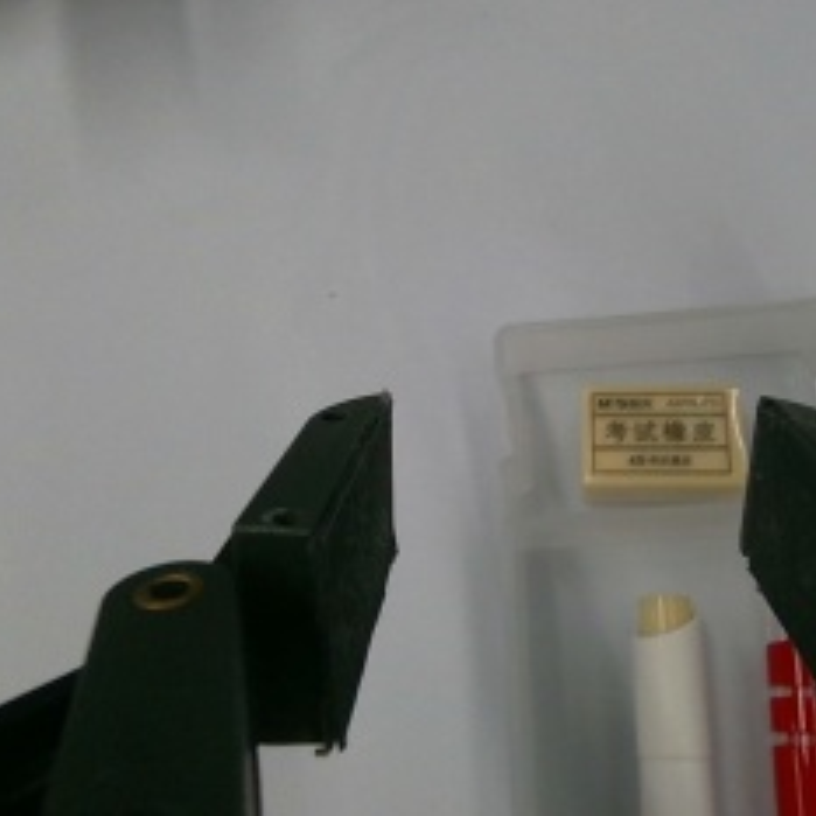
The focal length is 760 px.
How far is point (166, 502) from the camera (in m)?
0.174
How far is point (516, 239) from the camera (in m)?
0.194
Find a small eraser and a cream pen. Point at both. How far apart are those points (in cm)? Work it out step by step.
Small eraser: at (663, 439), depth ≈ 15.2 cm
Cream pen: at (674, 772), depth ≈ 13.1 cm
Gap across the image ≈ 5.6 cm
Depth gap = 15.2 - 13.1 = 2.1 cm
Distance = √(gap across the image² + depth gap²) = √(5.6² + 2.1²) = 6.0 cm
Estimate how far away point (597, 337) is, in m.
0.180
